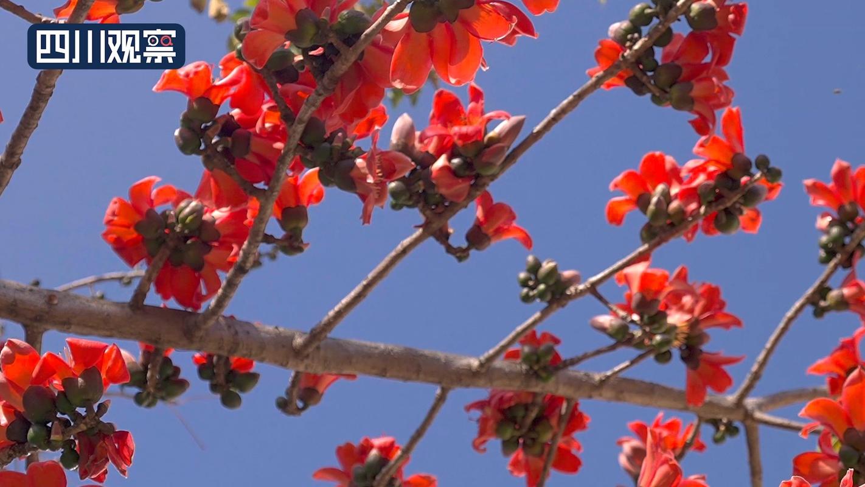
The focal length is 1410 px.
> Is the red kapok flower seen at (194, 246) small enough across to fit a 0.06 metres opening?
No
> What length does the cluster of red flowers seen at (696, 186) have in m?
0.17
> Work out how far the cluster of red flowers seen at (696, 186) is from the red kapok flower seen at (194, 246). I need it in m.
0.50
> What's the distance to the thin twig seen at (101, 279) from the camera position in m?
1.47
